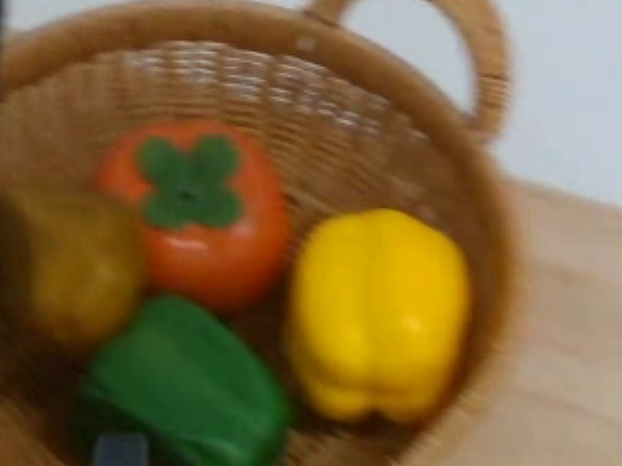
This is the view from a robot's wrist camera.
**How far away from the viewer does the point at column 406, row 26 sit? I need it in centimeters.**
75.3

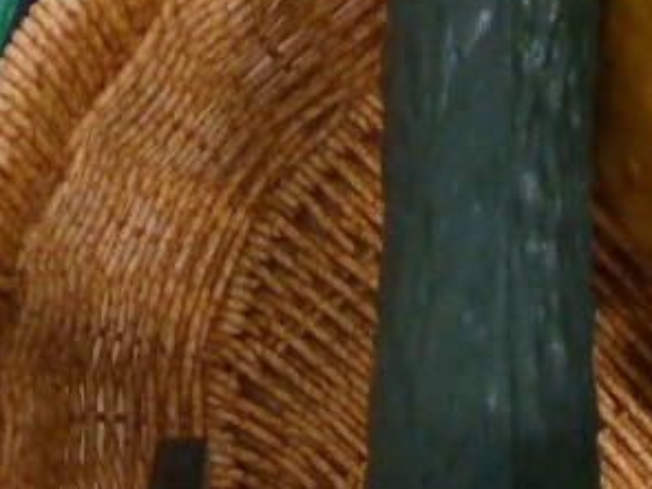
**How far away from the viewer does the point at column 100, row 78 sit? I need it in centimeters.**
25.2

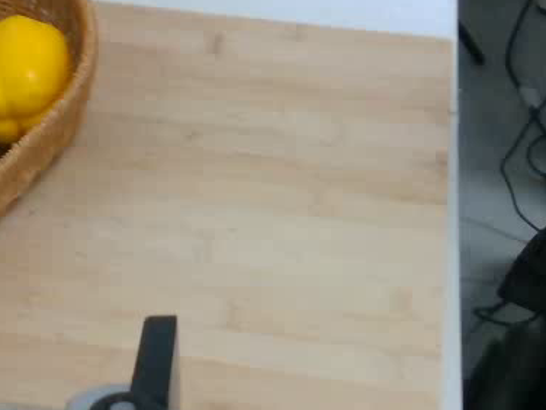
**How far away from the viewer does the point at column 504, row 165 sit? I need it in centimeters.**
144.3

